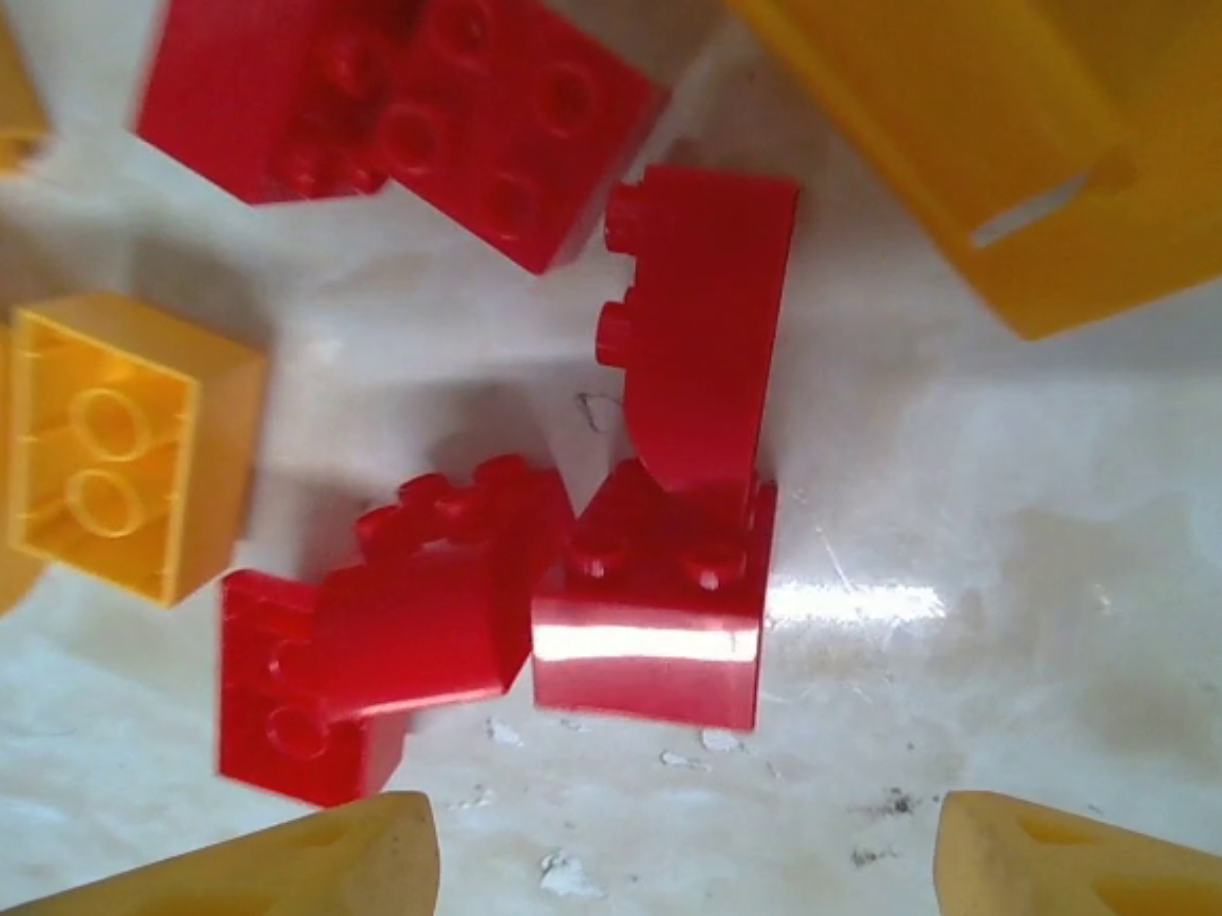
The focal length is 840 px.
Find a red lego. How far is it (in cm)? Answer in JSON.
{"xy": [649, 613], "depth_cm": 11.1}
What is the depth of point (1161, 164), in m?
0.084
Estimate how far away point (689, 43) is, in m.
0.126
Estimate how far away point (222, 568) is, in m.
0.168
